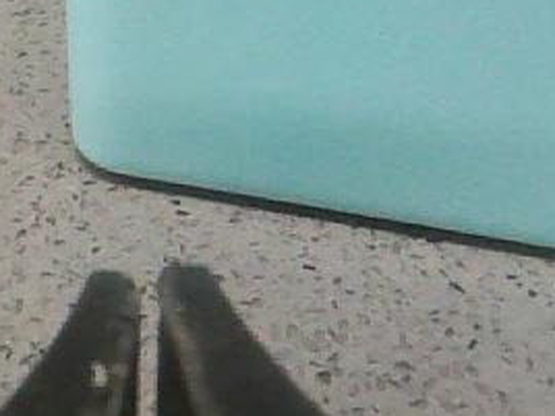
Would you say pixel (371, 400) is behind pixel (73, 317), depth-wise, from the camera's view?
yes

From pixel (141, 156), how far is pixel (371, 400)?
6.1 centimeters

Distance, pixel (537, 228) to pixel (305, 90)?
5.4 centimeters

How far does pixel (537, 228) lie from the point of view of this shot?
20.2 centimeters

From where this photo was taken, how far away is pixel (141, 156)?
19.5 centimeters

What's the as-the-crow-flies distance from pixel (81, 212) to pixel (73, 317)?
10.1 centimeters

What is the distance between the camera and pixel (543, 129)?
18.4 centimeters

